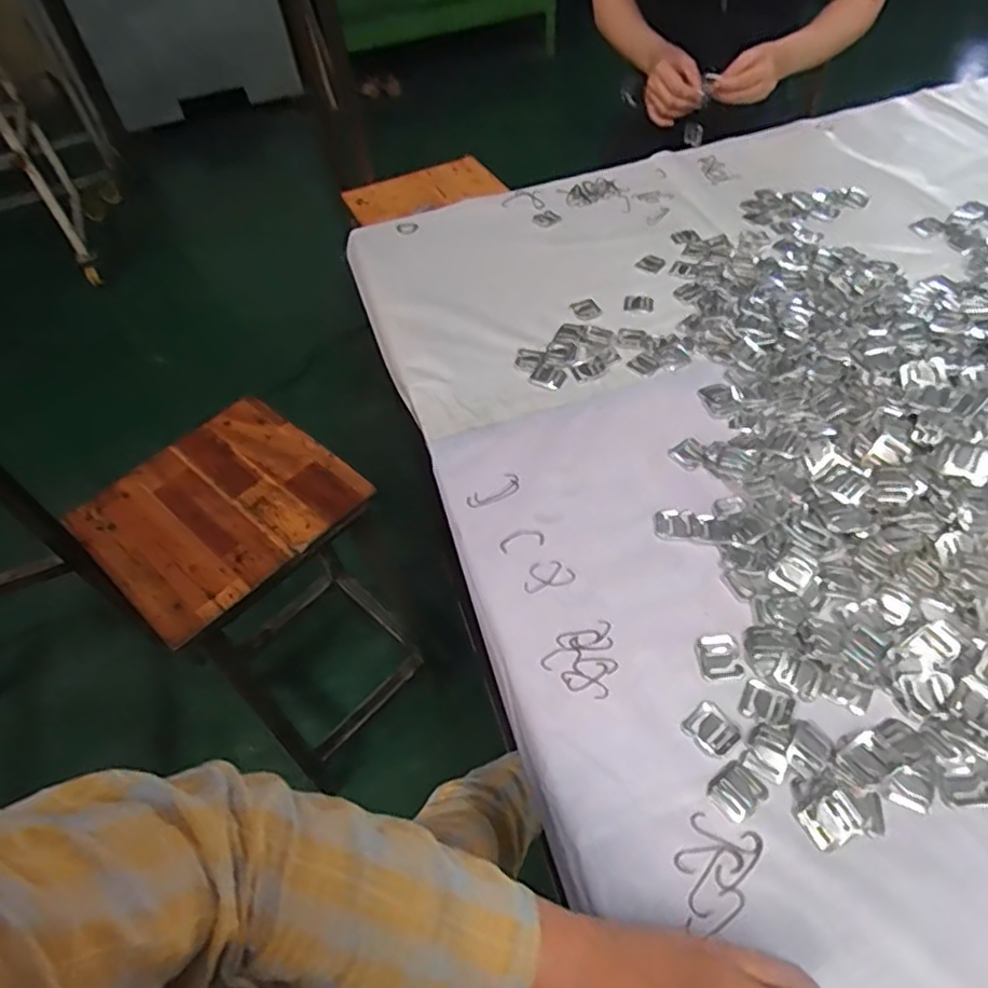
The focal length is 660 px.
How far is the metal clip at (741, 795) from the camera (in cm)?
45.0
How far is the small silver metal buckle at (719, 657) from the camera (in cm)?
50.8
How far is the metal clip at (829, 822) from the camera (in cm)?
43.4
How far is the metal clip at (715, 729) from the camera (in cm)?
47.5
